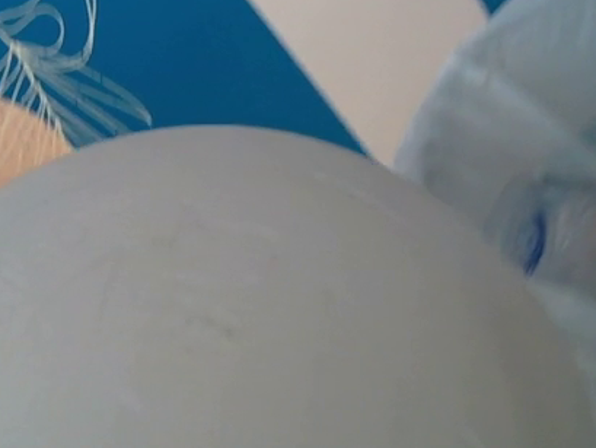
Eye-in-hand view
Input: How far does point (x=551, y=69) lie from the point of view of this shot? Round it.
Output: 30cm
Input: How much distance separates the camera from point (x=34, y=165)? Round it.
Output: 52cm
Input: Find the distance between point (x=590, y=110) and point (x=551, y=69). Round it.
Output: 4cm
Input: What's the distance to point (x=475, y=35) from the camera position? Round it.
Output: 29cm
Input: Distance of point (x=120, y=6) from the lens? Round it.
Output: 41cm
Input: For point (x=590, y=110) and point (x=360, y=10), which is farther from the camera?
Output: point (x=360, y=10)
